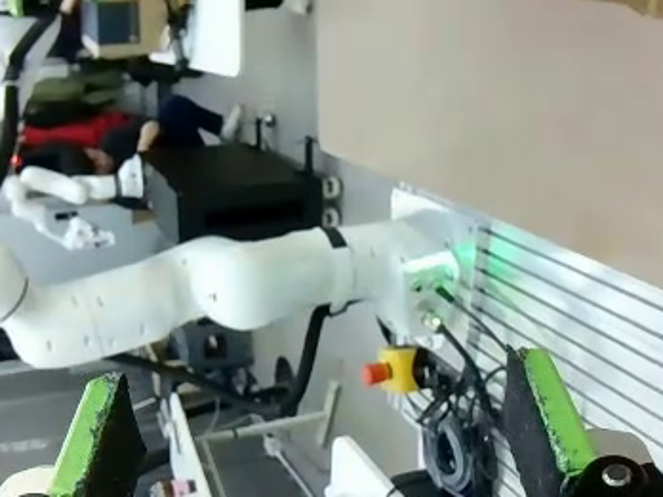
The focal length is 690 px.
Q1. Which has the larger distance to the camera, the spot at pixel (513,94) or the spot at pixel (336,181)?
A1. spot at pixel (336,181)

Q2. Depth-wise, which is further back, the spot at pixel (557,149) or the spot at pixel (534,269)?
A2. spot at pixel (534,269)

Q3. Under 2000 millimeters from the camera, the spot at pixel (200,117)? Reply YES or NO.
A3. NO

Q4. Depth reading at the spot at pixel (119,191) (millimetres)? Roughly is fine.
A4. 3318

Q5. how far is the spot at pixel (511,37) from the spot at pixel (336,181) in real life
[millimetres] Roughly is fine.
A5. 2343

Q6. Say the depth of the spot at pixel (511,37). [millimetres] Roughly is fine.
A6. 646

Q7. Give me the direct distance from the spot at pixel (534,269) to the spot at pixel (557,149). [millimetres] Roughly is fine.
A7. 273

